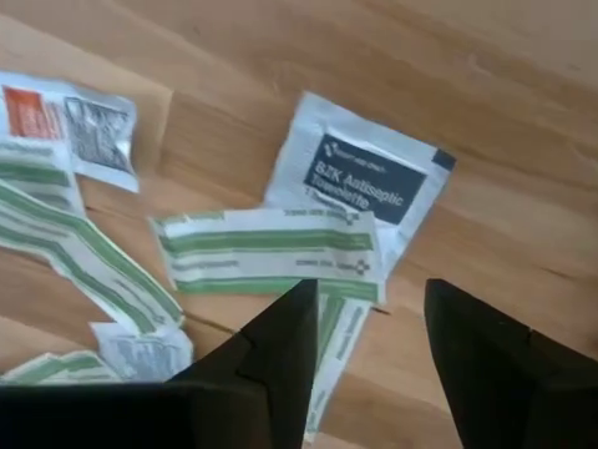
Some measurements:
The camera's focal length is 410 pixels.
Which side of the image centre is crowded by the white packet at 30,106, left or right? left
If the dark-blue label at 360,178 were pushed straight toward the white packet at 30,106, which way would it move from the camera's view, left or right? left
